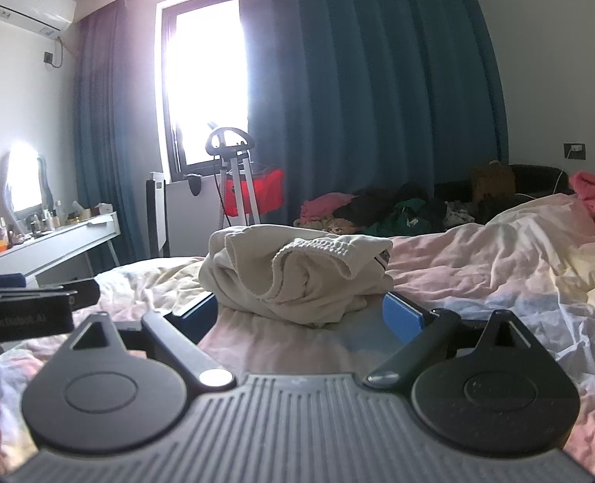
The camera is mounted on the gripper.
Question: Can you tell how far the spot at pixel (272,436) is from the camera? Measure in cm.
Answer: Estimated at 4.2 centimetres.

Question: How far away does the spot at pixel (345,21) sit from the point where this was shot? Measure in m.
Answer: I'd say 1.429 metres.

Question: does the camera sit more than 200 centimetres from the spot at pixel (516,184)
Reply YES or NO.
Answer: NO

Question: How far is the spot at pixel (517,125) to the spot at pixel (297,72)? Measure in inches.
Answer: I'd say 59.0 inches.

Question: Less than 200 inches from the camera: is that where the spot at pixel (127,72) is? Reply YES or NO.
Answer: YES

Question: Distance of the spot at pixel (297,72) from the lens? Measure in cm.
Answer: Somewhere near 155.2 centimetres.

